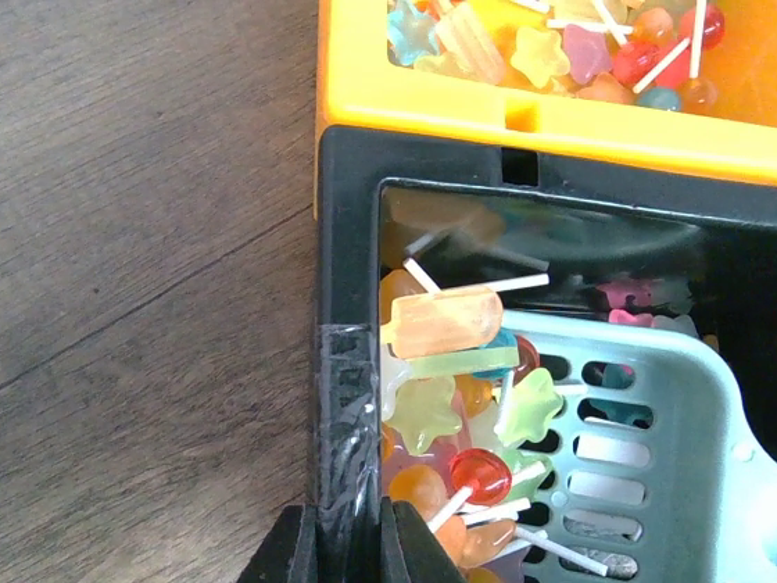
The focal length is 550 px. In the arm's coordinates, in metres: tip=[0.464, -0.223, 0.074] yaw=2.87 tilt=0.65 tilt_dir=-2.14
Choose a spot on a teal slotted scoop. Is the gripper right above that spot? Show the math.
Teal slotted scoop: pixel (677, 499)
Going straight down, the gripper lands at: (349, 536)
Offset right in the picture ≈ 0.092 m
Offset up in the picture ≈ 0.001 m
Picture right, in the arm's axes = (cos(yaw), sin(yaw)) = (cos(2.87), sin(2.87)) = (-0.963, 0.268)
Picture up, in the arm's axes = (-sin(yaw), cos(yaw)) = (-0.268, -0.963)
Move = offset right × picture right + offset up × picture up = 0.092 × (-0.963, 0.268) + 0.001 × (-0.268, -0.963) = (-0.089, 0.024) m
Goal = tip + move = (0.464, -0.223) + (-0.089, 0.024) = (0.375, -0.199) m
Length of the move = √((-0.089)² + 0.024²) = 0.092 m
Lined up (within 0.02 m)? 0.092 ≥ 0.02, so no
